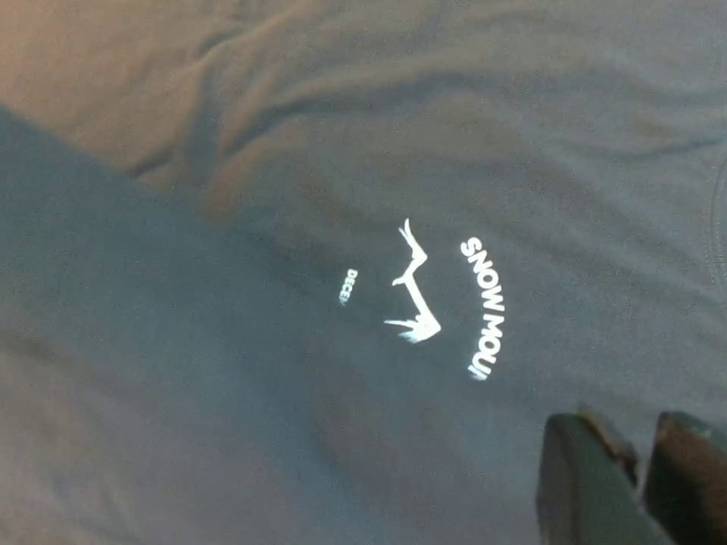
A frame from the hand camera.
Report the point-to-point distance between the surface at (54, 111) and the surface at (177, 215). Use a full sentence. The segment joining the surface at (54, 111) and the surface at (177, 215) has a length of 0.085m.
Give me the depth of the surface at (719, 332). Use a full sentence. In camera coordinates, the surface at (719, 332) has a depth of 0.298m.
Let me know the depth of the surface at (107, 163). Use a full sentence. Looking through the camera, the surface at (107, 163) is about 0.330m away.
